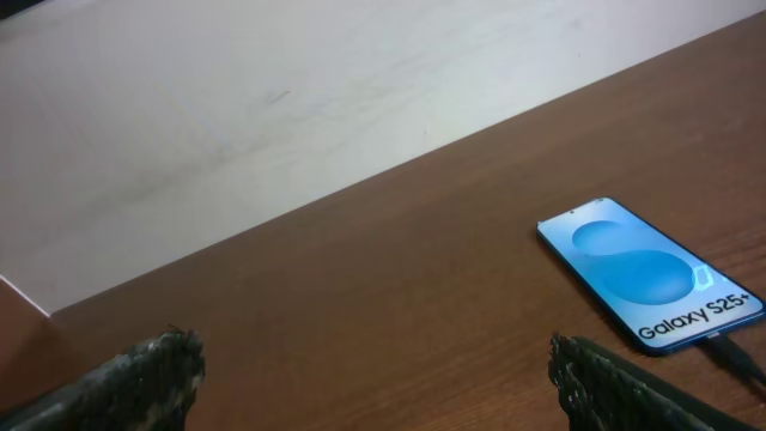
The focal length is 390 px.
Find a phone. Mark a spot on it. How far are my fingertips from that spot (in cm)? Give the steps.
Where the fingertips would meet: pixel (379, 353), depth ≈ 9.5 cm
Phone: pixel (668, 297), depth ≈ 25.7 cm
Forward = object depth − fingertip depth = 25.7 − 9.5 = 16.2 cm
Right of the fingertips ≈ 19.2 cm
Down from the fingertips ≈ 2.1 cm
Straight-line distance = √(forward² + right² + down²) = √(16.2² + 19.2² + 2.1²) = 25.2 cm
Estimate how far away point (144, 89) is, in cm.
53.0
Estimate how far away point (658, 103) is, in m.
0.493
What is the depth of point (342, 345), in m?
0.346
